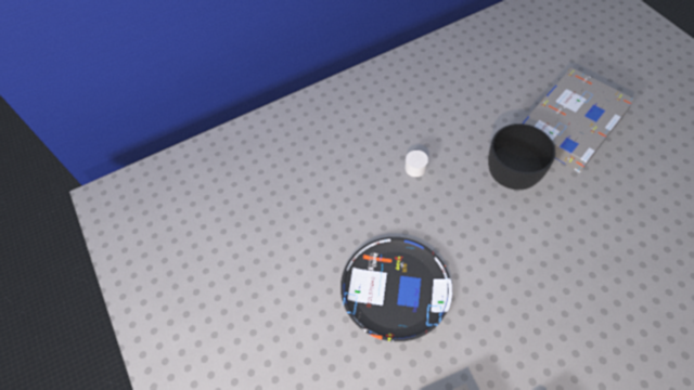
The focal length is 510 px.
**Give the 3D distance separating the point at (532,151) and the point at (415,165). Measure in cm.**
About 19.2 cm

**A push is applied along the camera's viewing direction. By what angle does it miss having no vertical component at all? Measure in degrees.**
About 59°

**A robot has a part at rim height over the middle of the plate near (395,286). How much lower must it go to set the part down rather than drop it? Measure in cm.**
About 0.9 cm

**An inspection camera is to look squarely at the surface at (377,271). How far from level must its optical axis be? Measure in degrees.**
About 90°

